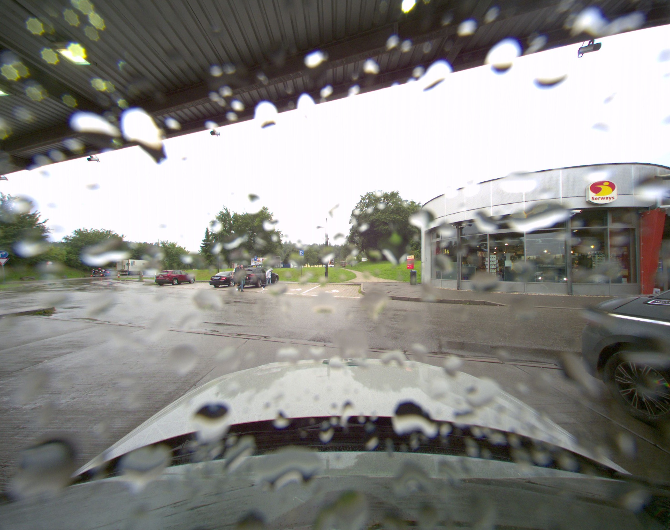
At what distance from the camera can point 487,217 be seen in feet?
41.5

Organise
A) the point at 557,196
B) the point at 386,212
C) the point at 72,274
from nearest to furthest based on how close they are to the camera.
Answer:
the point at 557,196
the point at 386,212
the point at 72,274

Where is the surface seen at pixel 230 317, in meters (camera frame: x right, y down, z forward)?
(-3.37, 1.65, 7.70)

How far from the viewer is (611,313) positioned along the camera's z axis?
2.71 meters

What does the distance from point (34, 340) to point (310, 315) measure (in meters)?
6.17

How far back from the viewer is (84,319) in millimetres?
7792

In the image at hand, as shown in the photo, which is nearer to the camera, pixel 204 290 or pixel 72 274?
pixel 204 290

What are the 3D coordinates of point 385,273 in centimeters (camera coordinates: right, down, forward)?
(494, 110, 2727)

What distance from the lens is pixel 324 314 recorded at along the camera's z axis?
7881mm

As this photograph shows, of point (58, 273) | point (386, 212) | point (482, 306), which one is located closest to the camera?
point (482, 306)

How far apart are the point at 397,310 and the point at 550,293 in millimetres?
8015

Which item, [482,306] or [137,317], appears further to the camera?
[482,306]

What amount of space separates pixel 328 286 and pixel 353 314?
11.2m

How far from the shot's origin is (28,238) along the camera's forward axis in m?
40.2

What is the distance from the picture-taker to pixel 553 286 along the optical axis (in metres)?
11.1

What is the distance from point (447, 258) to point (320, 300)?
1346 cm

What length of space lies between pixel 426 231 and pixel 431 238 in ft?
1.87

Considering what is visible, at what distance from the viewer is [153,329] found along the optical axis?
619 centimetres

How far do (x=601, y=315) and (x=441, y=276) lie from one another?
12.9m

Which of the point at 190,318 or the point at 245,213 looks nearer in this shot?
the point at 190,318

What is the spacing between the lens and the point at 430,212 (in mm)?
15876

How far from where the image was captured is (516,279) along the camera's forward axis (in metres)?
12.2

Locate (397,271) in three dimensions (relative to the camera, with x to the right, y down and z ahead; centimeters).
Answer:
(652, 93, 2820)
